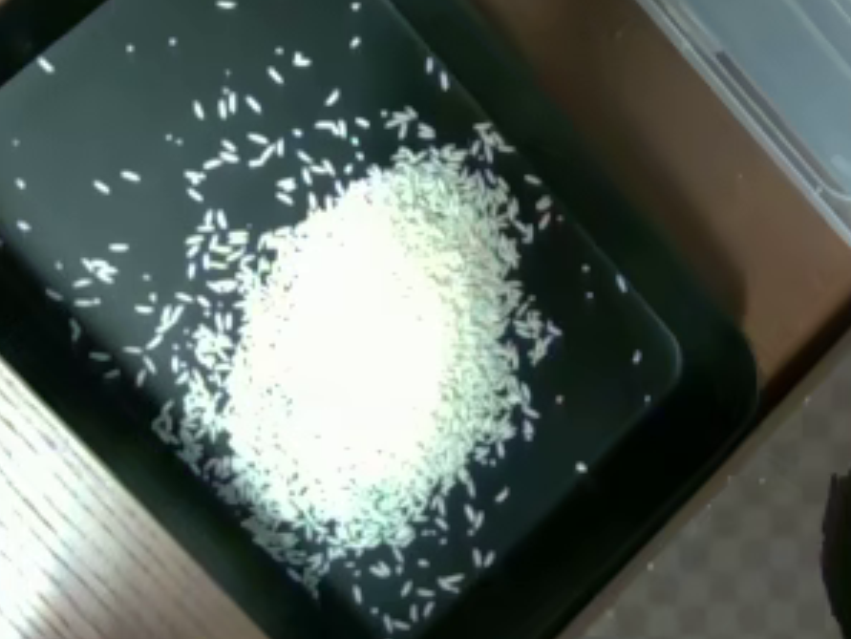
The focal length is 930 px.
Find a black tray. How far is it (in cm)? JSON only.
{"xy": [55, 93], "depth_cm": 32.6}
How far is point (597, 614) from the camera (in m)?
0.35
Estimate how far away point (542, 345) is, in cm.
35.2
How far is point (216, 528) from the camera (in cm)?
33.1
